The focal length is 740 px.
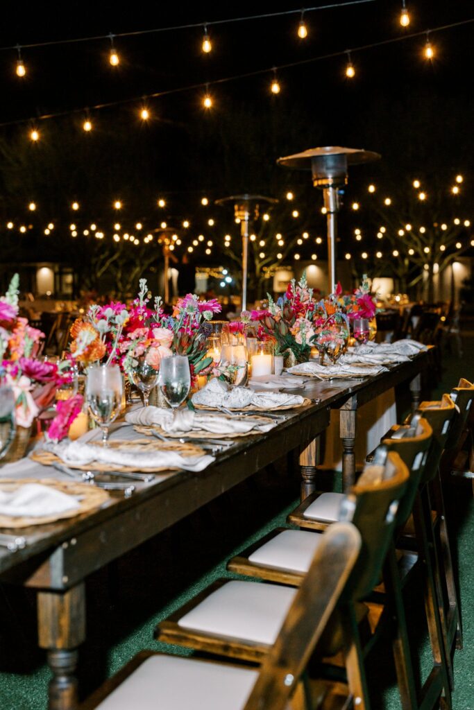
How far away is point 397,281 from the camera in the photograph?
3562cm

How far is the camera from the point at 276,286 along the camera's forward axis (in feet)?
129

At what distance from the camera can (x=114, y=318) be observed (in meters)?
2.29

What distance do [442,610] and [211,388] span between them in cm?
105

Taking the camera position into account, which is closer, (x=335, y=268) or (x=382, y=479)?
(x=382, y=479)

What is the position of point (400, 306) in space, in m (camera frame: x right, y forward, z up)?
(3.52, 15.86, 1.05)

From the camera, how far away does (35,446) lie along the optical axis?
6.17 feet

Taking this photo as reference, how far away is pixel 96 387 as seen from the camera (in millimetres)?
1836

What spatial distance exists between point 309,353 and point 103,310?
1.89 m

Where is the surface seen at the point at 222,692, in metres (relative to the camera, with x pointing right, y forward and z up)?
(-0.03, 1.44, -0.66)

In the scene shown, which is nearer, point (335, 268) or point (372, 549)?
point (372, 549)

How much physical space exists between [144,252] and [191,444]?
89.7 ft

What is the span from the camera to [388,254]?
106 ft

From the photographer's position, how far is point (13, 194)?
19922 mm

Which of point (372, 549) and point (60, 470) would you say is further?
point (60, 470)

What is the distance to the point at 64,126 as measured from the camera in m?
19.3

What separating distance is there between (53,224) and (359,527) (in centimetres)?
2193

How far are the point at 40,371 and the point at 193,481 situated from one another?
452 mm

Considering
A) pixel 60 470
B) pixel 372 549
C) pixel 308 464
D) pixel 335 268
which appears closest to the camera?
pixel 372 549

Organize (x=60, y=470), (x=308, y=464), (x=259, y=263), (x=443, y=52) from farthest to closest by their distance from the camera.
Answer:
1. (x=259, y=263)
2. (x=443, y=52)
3. (x=308, y=464)
4. (x=60, y=470)

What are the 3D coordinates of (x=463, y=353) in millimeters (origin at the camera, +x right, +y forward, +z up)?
(4352, 14211, 20)

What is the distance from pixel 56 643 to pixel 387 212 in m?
25.0

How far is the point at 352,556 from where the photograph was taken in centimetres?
111
